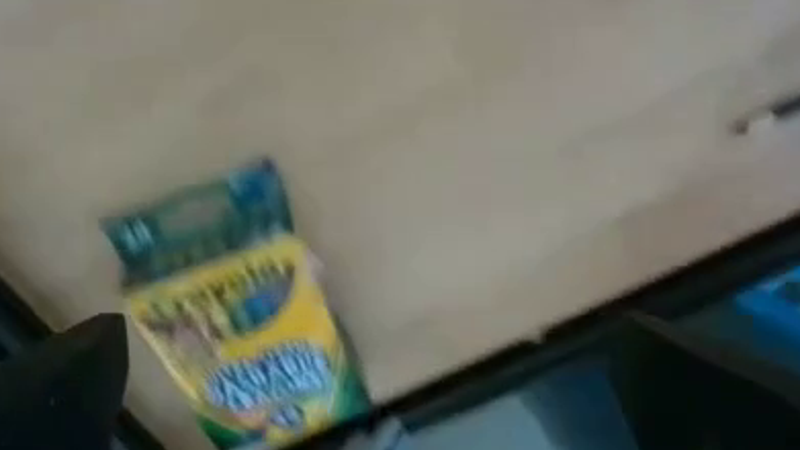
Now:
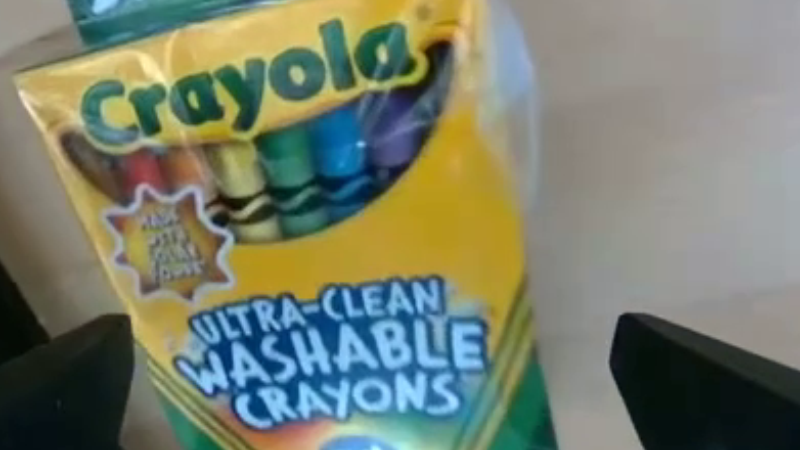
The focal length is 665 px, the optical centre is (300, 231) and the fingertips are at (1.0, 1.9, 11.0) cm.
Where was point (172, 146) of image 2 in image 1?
[189, 313]
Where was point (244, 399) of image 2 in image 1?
[232, 402]
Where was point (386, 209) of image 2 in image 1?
[280, 320]
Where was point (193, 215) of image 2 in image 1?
[201, 336]
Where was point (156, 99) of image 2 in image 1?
[181, 300]
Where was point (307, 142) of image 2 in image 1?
[245, 303]
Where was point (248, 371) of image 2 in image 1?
[232, 390]
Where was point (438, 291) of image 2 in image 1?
[304, 343]
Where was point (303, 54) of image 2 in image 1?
[239, 276]
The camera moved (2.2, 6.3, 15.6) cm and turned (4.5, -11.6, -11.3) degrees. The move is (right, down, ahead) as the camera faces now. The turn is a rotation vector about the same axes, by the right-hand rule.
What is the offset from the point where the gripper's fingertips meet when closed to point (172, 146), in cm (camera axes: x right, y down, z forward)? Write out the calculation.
In image 1: (189, 313)
Lens distortion: small
Corrected for the turn = (189, 313) rotated by (-4.5, 11.6, 11.3) degrees = (304, 355)
Parallax in y = 355 - 146 = 209 px
Pixels from centre = 355 - 231 = 124 px
Depth = (focal length * move down - pixels from centre * move ahead) / parallax = (665 * 6.3 - 124 * 15.6) / 209 = (4189.5 - 1934.4) / 209 = 2255.1 / 209 = 10.8 cm
Right of the camera = (x - centre x) * depth / focal length = (172 - 300) * 10.8 / 665 = -2.1 cm
Down from the camera = (y - centre y) * depth / focal length = (146 - 231) * 10.8 / 665 = -1.4 cm
Offset = (right, down, depth) - fingertips = (-2.1, -1.4, 10.8) - (1.0, 1.9, 11.0) = (-3.1, -3.3, -0.2) cm
Between the fingers? no
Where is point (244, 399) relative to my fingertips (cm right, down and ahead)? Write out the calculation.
In image 1: (232, 402)
Lens distortion: small
Corrected for the turn = (232, 402) rotated by (-4.5, 11.6, 11.3) degrees = (328, 454)
Parallax in x = 328 - 244 = 84 px
Pixels from centre = 328 - 300 = 28 px
Depth = (focal length * move right - pixels from centre * move ahead) / parallax = (665 * 2.2 - 28 * 15.6) / 84 = (1463 - 436.8) / 84 = 1026.2 / 84 = 12.2 cm
Right of the camera = (x - centre x) * depth / focal length = (244 - 300) * 12.2 / 665 = -1.0 cm
Down from the camera = (y - centre y) * depth / focal length = (399 - 231) * 12.2 / 665 = 3.1 cm
Offset = (right, down, depth) - fingertips = (-1.0, 3.1, 12.2) - (1.0, 1.9, 11.0) = (-2.0, 1.2, 1.2) cm
Between the fingers? maybe
